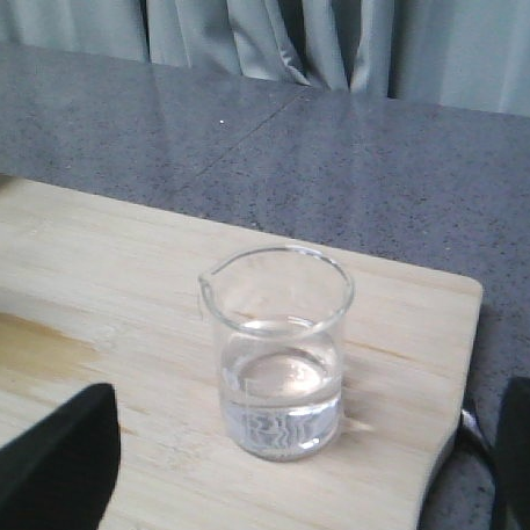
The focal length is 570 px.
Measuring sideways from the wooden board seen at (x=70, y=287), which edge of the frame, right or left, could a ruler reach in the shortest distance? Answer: left
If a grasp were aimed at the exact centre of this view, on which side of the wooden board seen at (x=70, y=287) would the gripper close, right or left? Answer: right
